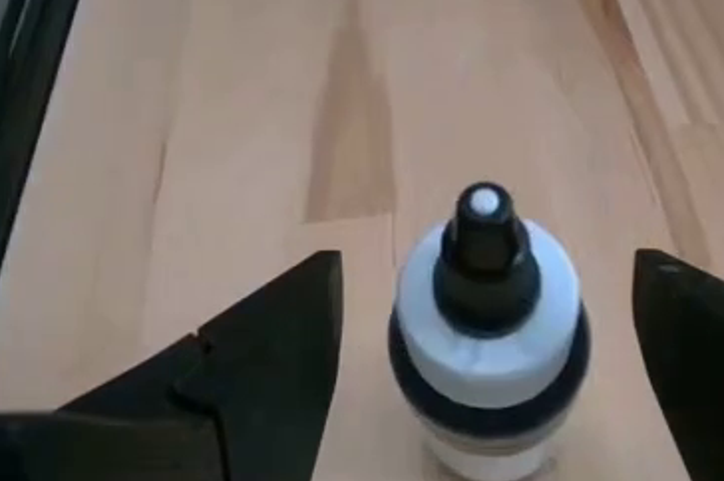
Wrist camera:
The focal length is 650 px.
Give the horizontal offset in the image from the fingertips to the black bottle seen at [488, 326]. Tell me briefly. Probably 0.3 cm left.
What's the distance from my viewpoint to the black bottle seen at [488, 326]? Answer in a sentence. The camera is 9.2 cm from the black bottle seen at [488, 326].
